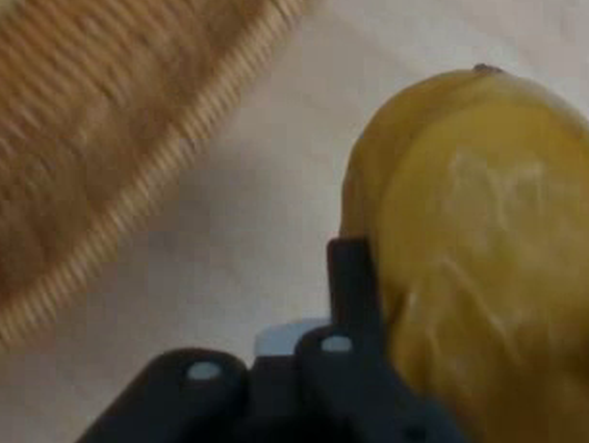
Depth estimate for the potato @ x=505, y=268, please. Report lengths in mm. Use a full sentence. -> The depth of the potato @ x=505, y=268 is 169 mm.
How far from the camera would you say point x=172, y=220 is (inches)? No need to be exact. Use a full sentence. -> The depth of point x=172, y=220 is 15 in.
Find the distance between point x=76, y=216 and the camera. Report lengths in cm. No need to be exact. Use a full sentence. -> Measured from the camera, point x=76, y=216 is 38 cm away.
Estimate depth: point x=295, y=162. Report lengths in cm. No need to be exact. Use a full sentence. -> In this image, the depth of point x=295, y=162 is roughly 39 cm.
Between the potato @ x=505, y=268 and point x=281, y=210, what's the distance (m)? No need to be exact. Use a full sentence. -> The actual distance between the potato @ x=505, y=268 and point x=281, y=210 is close to 0.22 m.
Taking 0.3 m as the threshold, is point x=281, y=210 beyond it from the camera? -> yes
